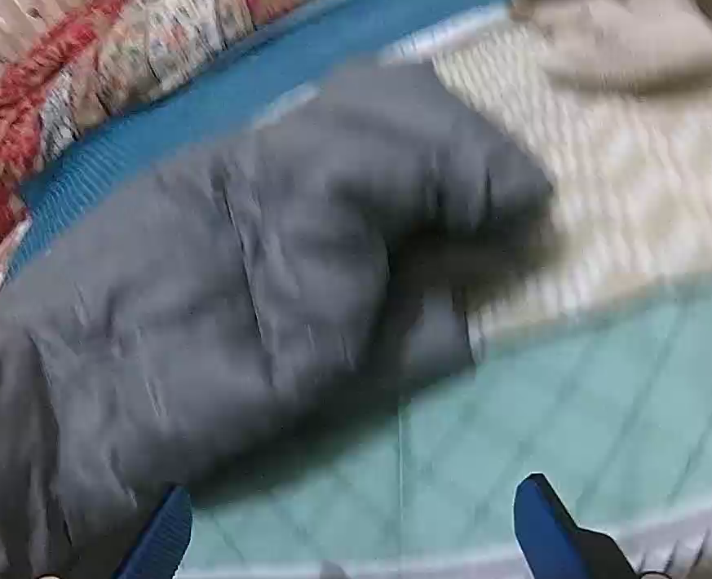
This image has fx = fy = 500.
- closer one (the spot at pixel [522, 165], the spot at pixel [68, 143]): The spot at pixel [522, 165]
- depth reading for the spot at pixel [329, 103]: 21 centimetres
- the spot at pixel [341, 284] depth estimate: 16 centimetres
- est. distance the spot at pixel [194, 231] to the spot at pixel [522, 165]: 13 centimetres
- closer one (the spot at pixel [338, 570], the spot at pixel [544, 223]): The spot at pixel [338, 570]
